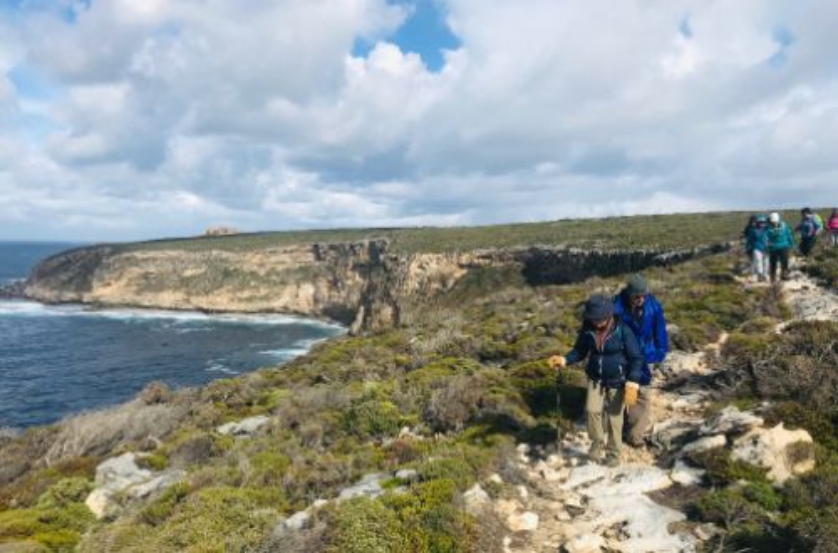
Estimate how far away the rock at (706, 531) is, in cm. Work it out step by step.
Endpoints: (693, 531), (722, 530)
True size ≈ 29.8 cm
Size in the image = √((722 − 693)² + (531 − 530)²) = 29 px
Focal length ≈ 580 px
Distance = focal length × true size ÷ size in the image = 580 × 29.8 ÷ 29 = 596.0 cm
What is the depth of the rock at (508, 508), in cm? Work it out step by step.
Endpoints: (495, 508), (522, 508)
True size ≈ 31.8 cm
Size in the image = 522 − 495 = 27 px
Distance = focal length × true size ÷ size in the image = 580 × 31.8 ÷ 27 = 683.1 cm
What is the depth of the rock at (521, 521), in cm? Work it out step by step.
Endpoints: (507, 522), (539, 520)
True size ≈ 35.5 cm
Size in the image = √((539 − 507)² + (522 − 520)²) = 32 px
Distance = focal length × true size ÷ size in the image = 580 × 35.5 ÷ 32 = 643.4 cm
